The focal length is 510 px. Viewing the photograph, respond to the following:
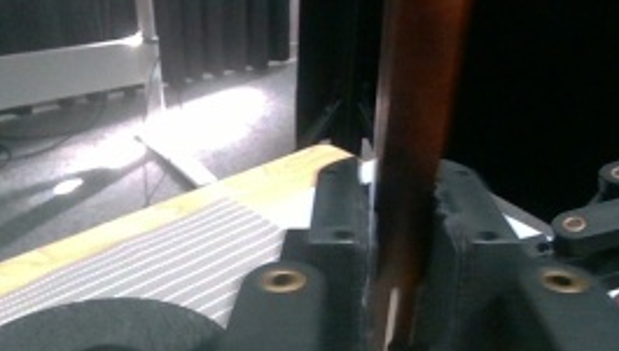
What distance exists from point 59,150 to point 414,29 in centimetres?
199.5

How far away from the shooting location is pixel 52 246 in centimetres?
47.5

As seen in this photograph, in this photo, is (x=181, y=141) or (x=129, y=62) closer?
(x=129, y=62)

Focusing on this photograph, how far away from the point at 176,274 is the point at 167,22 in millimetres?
1999

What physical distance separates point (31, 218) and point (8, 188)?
202 mm

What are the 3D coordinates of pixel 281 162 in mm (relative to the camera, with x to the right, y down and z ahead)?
(-33, -15, 625)

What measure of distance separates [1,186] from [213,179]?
2.131ft

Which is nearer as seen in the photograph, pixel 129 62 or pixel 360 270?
pixel 360 270

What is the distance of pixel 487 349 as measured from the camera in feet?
0.255

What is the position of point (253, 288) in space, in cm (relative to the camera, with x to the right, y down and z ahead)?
(-0.8, 1.6, 7.1)

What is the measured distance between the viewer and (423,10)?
0.077 m

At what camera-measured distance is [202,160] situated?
1.873m

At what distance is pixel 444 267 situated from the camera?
0.082m

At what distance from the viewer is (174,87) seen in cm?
237.7

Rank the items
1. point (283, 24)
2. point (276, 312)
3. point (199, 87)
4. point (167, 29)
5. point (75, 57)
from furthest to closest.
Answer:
point (283, 24), point (199, 87), point (167, 29), point (75, 57), point (276, 312)

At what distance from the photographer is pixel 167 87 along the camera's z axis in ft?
7.738

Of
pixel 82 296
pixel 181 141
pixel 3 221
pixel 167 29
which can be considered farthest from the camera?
pixel 167 29

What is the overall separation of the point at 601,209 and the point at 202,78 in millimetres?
2453

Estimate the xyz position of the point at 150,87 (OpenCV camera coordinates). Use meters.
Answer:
(-0.541, -0.300, 1.790)

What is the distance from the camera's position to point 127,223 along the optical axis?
50.2 cm

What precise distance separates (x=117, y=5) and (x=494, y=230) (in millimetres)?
2191

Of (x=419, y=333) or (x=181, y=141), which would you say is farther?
(x=181, y=141)

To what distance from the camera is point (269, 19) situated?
2611 millimetres
